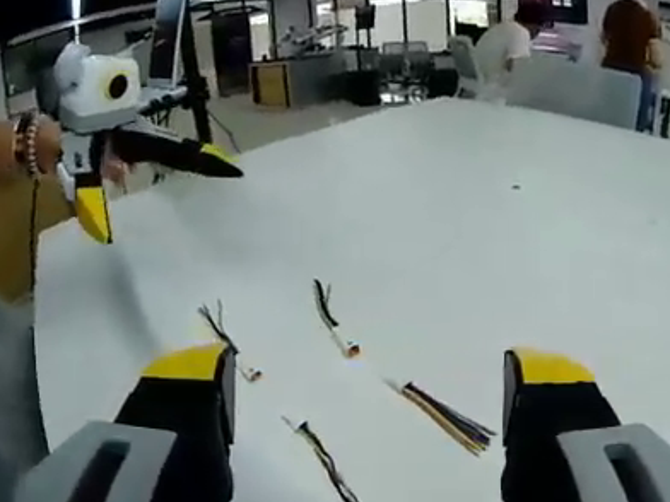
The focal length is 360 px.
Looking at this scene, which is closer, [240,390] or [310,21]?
[240,390]

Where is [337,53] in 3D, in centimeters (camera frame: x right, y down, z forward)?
(0.4, -273.0, 450.0)

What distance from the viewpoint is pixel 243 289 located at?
0.330 metres

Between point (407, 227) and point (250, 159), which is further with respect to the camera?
point (250, 159)

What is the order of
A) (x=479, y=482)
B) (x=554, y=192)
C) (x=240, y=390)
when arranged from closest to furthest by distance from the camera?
(x=479, y=482) → (x=240, y=390) → (x=554, y=192)

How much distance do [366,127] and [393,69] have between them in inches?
180.73

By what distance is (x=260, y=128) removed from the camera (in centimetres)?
378.8

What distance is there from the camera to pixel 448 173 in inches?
20.56

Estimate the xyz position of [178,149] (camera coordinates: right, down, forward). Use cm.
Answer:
(-14.5, -8.9, 30.2)

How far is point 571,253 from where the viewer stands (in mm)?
315

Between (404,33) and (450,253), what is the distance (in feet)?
19.320

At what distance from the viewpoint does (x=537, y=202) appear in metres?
0.414

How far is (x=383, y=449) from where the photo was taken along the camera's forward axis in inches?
7.40

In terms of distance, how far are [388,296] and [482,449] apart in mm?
157

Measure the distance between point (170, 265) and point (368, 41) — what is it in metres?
5.503

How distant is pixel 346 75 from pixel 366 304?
4925 mm

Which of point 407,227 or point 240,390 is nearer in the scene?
point 240,390

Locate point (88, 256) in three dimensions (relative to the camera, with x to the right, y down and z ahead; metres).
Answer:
(-0.324, 0.021, 0.396)

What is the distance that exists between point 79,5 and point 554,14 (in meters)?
6.187

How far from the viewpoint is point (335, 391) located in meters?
0.229

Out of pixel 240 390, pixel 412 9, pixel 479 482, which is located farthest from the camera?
pixel 412 9

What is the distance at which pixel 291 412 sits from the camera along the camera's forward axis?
21.7cm

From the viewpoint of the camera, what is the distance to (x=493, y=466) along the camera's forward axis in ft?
0.539
